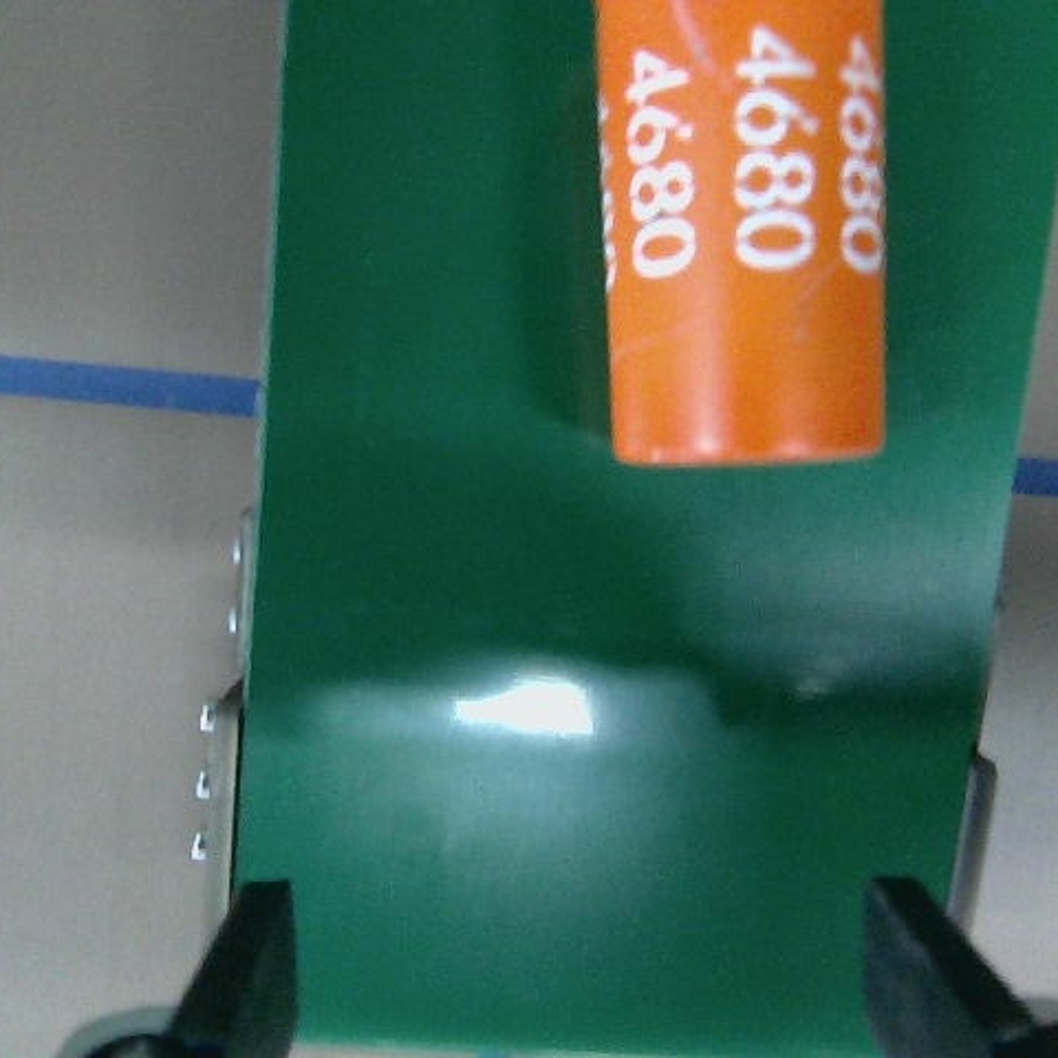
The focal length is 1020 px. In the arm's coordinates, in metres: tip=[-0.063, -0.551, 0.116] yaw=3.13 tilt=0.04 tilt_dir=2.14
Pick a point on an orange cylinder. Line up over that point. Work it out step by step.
Orange cylinder: pixel (737, 104)
Going straight down, the gripper lands at: (562, 786)
Gap right in the picture ~ 0.026 m
Gap up in the picture ~ 0.123 m
Picture right, in the arm's axes = (cos(yaw), sin(yaw)) = (cos(3.13), sin(3.13)) = (-1.000, 0.012)
Picture up, in the arm's axes = (-sin(yaw), cos(yaw)) = (-0.012, -1.000)
Move = gap right * picture right + gap up * picture up = 0.026 * (-1.000, 0.012) + 0.123 * (-0.012, -1.000) = (-0.027, -0.123) m
New position = tip + move = (-0.063, -0.551) + (-0.027, -0.123) = (-0.090, -0.674) m
Length of the move = sqrt((-0.027)**2 + (-0.123)**2) = 0.126 m
Lined up already (within 0.02 m)? 0.126 >= 0.02, so no
